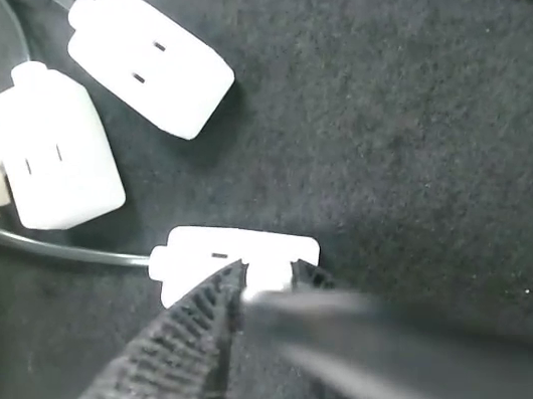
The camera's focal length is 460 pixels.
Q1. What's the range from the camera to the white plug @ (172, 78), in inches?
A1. The camera is 5.7 in from the white plug @ (172, 78).

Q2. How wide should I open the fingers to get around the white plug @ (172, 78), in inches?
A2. I'd say 1.2 in.

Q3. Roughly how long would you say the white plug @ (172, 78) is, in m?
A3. I'd put the white plug @ (172, 78) at 0.058 m.

